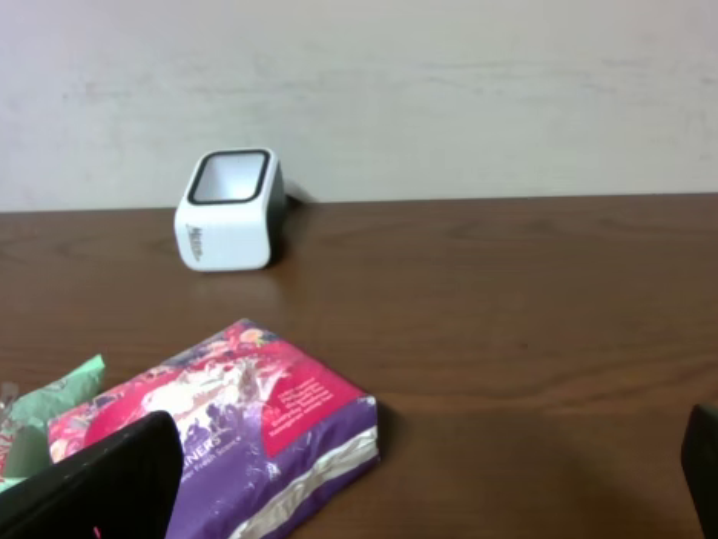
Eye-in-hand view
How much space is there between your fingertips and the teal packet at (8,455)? about 26.6 centimetres
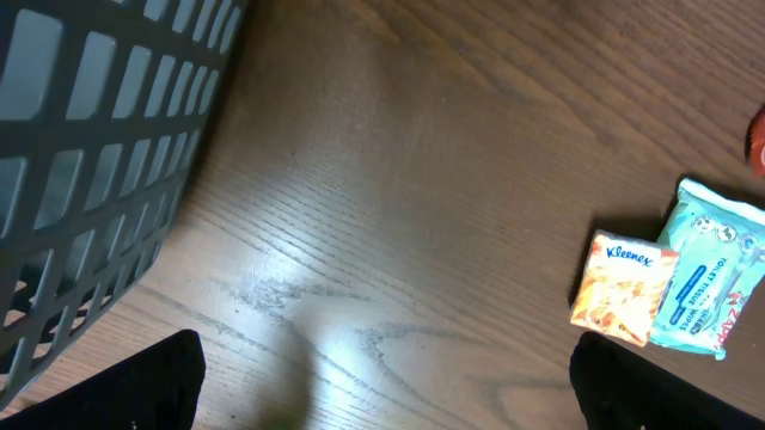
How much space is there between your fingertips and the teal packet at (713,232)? about 30.7 centimetres
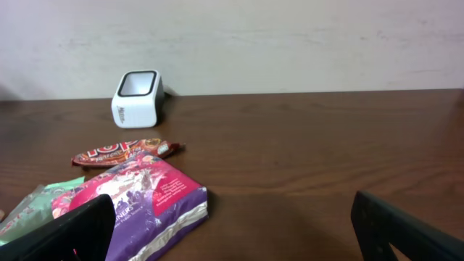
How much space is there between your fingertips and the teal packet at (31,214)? about 27.3 centimetres
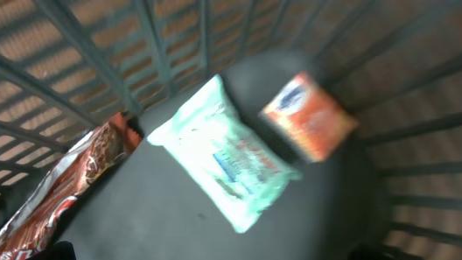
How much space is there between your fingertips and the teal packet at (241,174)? about 16.1 centimetres
